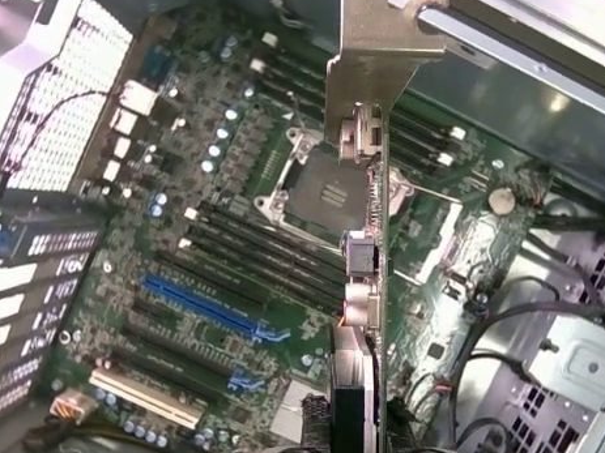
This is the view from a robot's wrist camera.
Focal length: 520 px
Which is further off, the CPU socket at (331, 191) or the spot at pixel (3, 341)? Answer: CPU socket at (331, 191)
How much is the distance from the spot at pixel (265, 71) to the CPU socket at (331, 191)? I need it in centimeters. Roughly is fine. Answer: 10
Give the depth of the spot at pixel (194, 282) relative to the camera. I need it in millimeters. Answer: 387
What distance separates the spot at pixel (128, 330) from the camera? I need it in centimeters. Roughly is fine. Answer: 39
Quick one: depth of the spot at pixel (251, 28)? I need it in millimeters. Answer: 381
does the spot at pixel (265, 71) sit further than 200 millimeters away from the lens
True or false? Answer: True
